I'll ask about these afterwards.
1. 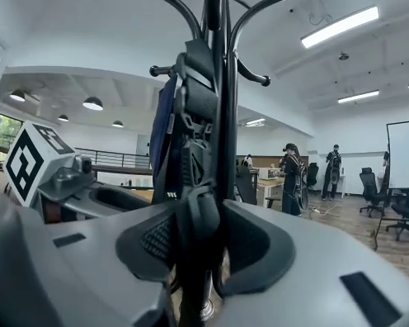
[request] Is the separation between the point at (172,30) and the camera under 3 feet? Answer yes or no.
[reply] no
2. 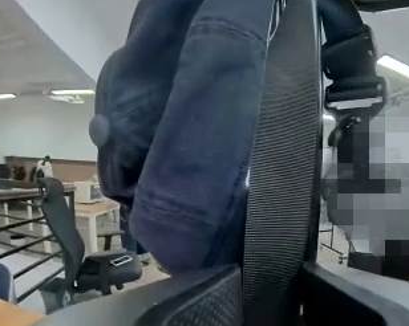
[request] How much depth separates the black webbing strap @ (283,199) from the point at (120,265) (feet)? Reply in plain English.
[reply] Estimated 4.7 feet.
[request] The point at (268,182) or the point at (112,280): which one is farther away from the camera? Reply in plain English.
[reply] It would be the point at (112,280).
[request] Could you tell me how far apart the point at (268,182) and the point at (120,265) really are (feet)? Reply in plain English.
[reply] roughly 5.8 feet
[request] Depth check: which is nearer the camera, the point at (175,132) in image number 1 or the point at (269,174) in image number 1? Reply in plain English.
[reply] That's the point at (175,132) in image number 1.
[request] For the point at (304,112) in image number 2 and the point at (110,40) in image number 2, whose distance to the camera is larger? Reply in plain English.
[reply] The point at (110,40) in image number 2 is the farther one.
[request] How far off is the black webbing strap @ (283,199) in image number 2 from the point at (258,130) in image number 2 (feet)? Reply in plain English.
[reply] I'd say 0.1 feet.
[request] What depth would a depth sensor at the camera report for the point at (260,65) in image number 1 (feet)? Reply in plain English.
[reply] It's 7.3 feet away.
